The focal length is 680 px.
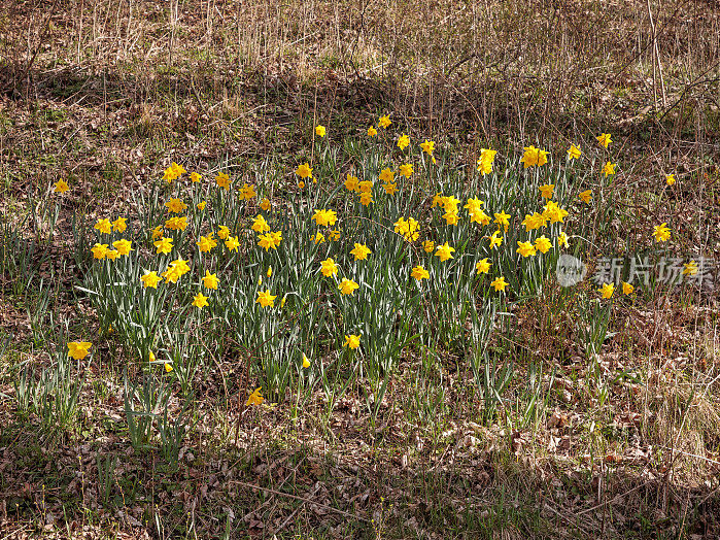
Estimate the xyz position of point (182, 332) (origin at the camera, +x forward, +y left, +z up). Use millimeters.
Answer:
(3600, 935, -329)

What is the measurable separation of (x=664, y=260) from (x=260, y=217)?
2.67m

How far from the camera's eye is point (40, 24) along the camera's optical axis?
297 inches

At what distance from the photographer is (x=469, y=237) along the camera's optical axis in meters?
4.20

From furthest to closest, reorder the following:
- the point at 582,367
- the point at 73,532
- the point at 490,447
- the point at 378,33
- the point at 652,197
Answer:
the point at 378,33
the point at 652,197
the point at 582,367
the point at 490,447
the point at 73,532

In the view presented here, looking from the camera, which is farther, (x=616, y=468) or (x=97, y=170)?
(x=97, y=170)

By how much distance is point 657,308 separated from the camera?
3.73 m

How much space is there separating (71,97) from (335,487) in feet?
16.3

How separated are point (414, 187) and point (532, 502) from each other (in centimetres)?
243

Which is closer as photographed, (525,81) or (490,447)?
(490,447)

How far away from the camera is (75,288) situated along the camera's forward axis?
420cm

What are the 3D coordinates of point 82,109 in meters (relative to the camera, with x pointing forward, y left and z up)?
(6.25, 2.53, 1.46)

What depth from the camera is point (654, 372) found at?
142 inches

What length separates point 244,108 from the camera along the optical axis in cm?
647

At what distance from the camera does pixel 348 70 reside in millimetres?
7216

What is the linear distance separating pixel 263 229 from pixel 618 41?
5.52 m

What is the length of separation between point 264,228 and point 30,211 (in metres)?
2.28

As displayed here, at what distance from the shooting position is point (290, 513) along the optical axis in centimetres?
282

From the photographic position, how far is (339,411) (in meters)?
3.42

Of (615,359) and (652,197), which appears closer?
(615,359)

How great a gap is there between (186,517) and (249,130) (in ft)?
13.6

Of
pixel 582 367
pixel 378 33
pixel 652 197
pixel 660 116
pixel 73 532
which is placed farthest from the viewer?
pixel 378 33

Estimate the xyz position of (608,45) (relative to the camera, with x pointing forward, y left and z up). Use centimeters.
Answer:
(770, -283, 256)
